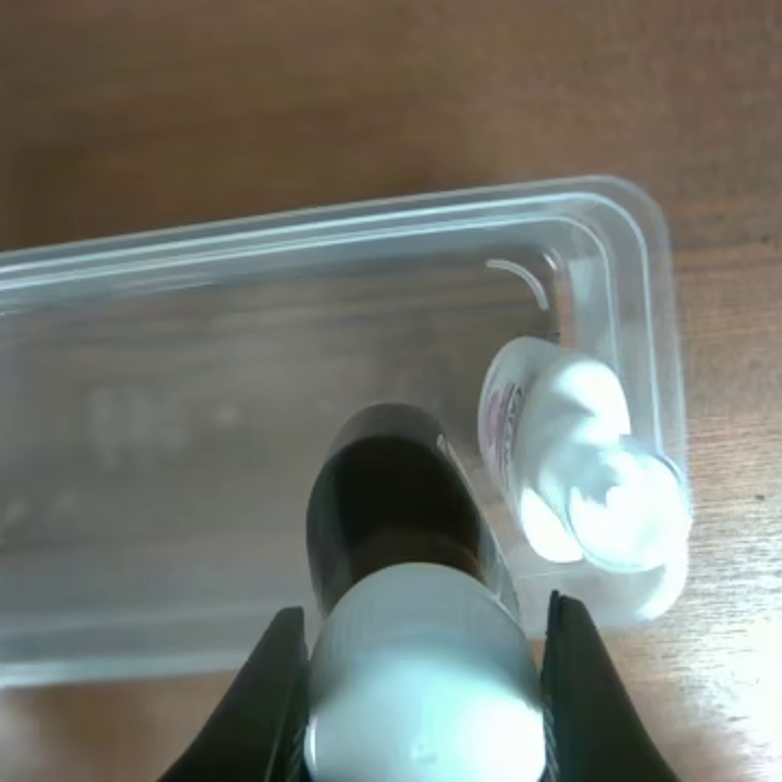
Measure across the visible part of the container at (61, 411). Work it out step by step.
Physical size ≈ 20.3 cm
Edge pixels: (157, 232), (205, 671)
Size in the image = sqrt((205 - 157)^2 + (671 - 232)^2) = 442 px
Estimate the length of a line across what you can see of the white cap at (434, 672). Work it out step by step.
Physical size ≈ 2.4 cm
Edge pixels: (311, 672), (535, 672)
Size in the image = 535 - 311 = 224 px
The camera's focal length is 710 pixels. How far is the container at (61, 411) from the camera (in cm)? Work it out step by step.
Depth = focal length * physical size / size in the image = 710 * 20.3 / 442 = 32.6 cm
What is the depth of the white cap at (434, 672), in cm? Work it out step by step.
Depth = focal length * physical size / size in the image = 710 * 2.4 / 224 = 7.6 cm
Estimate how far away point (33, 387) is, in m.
0.32
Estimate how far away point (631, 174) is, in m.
0.29
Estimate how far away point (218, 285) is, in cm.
30.6
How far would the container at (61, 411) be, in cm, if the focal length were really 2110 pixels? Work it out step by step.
Depth = focal length * physical size / size in the image = 2110 * 20.3 / 442 = 96.9 cm
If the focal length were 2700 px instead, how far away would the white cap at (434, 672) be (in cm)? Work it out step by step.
Depth = focal length * physical size / size in the image = 2700 * 2.4 / 224 = 28.9 cm
